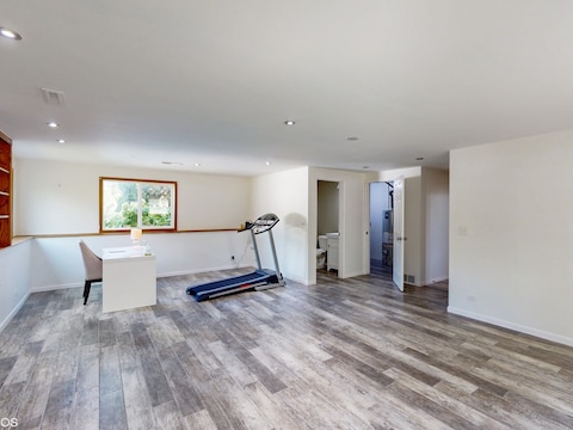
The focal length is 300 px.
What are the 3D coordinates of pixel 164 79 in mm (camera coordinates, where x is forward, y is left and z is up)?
(2096, 828, 925)

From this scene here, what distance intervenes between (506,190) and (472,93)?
6.70 ft

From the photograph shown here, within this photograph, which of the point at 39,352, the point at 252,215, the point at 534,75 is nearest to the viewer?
the point at 534,75

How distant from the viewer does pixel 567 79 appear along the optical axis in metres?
1.89

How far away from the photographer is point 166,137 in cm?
374

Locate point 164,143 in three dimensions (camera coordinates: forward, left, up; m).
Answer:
(4.07, 1.61, 0.94)

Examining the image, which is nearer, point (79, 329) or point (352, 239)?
point (79, 329)

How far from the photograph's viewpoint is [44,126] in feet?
11.1

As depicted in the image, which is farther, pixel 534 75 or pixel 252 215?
pixel 252 215

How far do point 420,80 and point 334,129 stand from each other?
1271 millimetres

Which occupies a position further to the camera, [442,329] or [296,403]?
[442,329]

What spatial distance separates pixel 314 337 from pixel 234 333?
0.95 m

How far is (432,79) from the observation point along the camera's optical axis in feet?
6.41

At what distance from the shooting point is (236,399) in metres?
2.33

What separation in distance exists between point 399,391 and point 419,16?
8.41 feet

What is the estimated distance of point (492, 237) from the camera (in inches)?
146

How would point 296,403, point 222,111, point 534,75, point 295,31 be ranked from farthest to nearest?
point 222,111 > point 296,403 > point 534,75 > point 295,31

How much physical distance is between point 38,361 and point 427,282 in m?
5.81

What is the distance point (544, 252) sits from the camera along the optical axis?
326 cm

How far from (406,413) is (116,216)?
631 cm

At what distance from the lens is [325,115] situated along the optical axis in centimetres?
274

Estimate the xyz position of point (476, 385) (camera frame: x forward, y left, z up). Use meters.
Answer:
(2.40, -1.60, -1.42)

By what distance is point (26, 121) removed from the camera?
323cm
